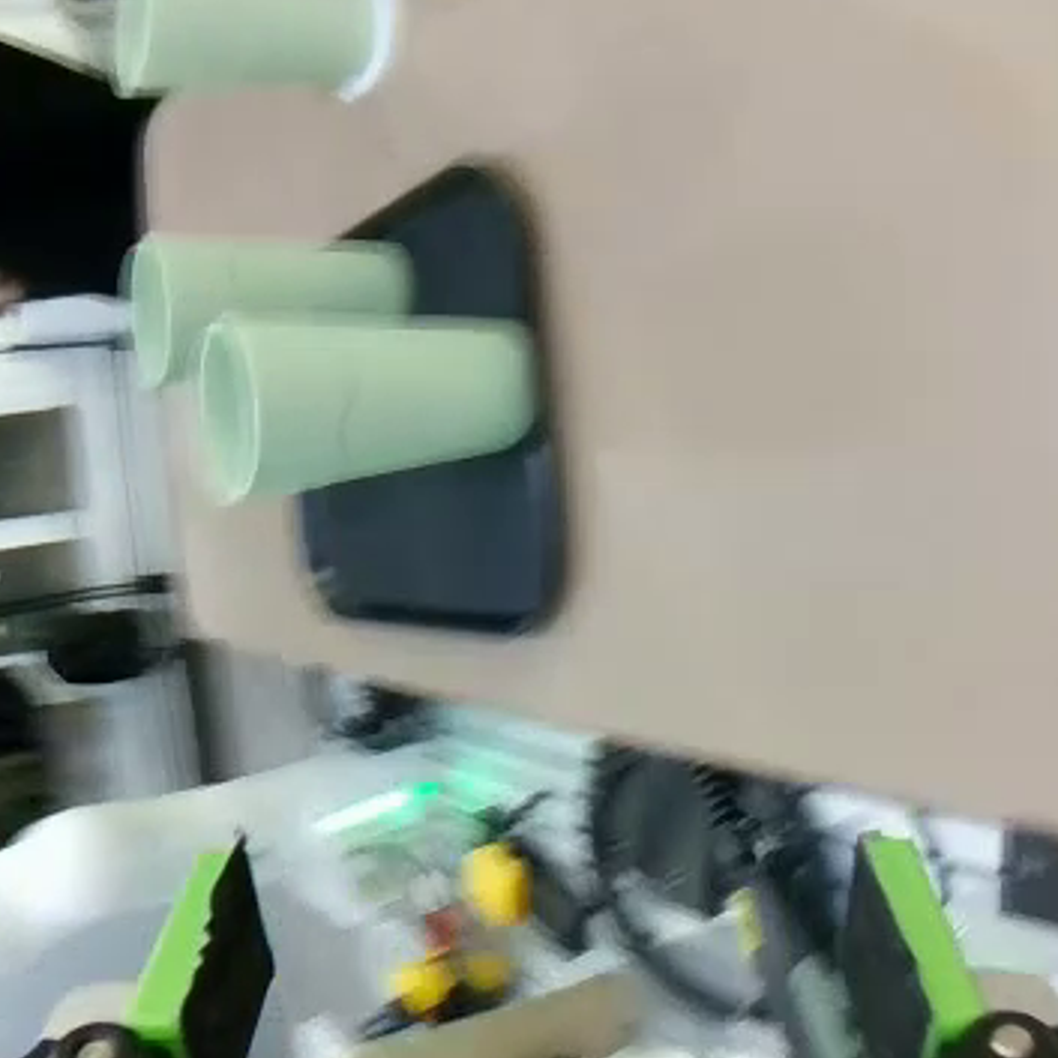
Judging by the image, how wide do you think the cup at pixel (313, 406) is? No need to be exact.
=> 74 mm
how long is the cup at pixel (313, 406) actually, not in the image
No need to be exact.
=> 172 mm
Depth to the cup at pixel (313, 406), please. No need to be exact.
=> 483 mm
